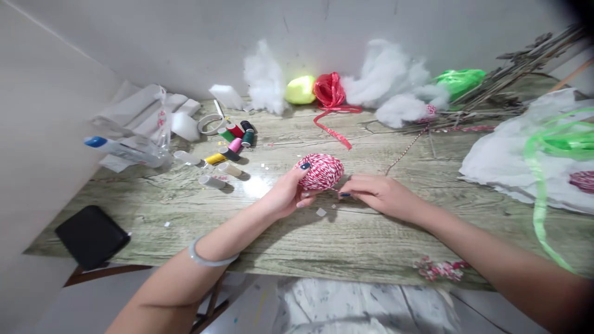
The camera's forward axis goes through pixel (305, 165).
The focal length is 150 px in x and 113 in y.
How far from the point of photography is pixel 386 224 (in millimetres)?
244

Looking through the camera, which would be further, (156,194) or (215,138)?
(215,138)

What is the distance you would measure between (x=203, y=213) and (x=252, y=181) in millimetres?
122

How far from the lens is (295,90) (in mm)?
393

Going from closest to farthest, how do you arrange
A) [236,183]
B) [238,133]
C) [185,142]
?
1. [236,183]
2. [238,133]
3. [185,142]

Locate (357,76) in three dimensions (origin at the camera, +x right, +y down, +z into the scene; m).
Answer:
(0.132, -0.299, 0.368)

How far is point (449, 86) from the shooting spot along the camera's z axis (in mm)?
330

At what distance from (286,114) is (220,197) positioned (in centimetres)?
32.5

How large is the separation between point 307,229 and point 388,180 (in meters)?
0.172

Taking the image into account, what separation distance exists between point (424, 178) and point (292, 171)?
26.1 cm

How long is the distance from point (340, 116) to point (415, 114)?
6.56 inches

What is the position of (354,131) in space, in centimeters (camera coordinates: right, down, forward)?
(12.2, -11.5, 36.1)

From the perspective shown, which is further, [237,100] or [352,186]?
[237,100]

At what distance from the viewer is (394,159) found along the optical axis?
0.307 metres

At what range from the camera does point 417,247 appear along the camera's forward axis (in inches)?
8.79

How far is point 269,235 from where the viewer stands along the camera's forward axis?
0.850 feet

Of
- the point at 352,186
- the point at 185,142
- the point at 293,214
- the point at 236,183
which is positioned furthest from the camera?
the point at 185,142

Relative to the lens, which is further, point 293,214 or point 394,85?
point 394,85

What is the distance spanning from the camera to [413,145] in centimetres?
32.0

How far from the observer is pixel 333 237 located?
24.2cm

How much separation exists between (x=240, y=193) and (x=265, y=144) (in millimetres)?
165

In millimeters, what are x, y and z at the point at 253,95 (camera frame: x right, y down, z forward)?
(-144, -262, 408)

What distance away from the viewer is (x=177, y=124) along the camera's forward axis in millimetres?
364
